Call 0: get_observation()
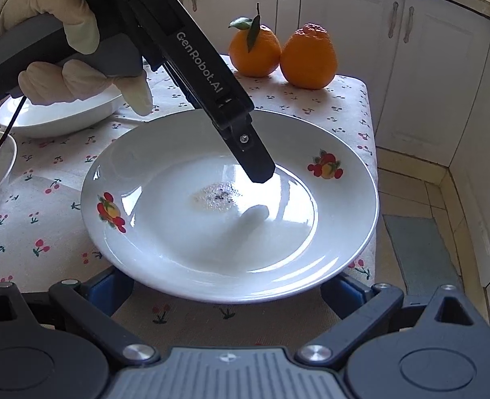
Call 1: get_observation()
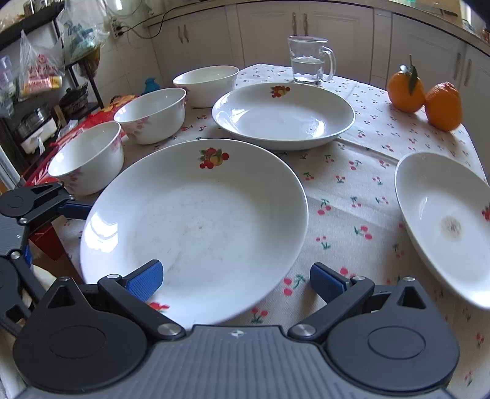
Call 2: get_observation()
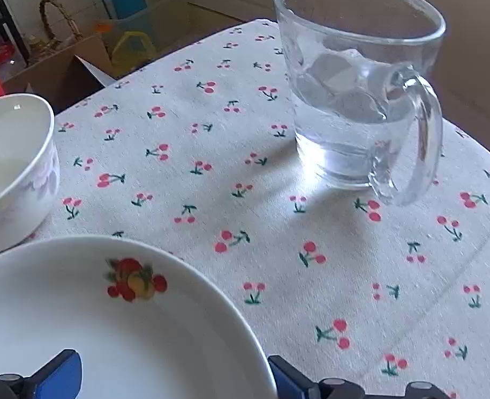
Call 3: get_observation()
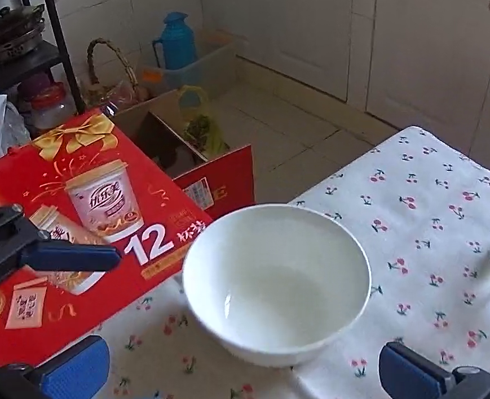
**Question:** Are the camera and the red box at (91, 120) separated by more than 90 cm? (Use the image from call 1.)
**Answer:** nope

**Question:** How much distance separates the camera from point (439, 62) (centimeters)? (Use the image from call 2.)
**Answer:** around 87 cm

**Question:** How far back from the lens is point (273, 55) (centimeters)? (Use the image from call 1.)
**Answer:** around 106 cm

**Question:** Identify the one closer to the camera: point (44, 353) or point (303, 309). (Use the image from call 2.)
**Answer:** point (44, 353)

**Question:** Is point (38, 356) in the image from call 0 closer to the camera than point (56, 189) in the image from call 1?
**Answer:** yep

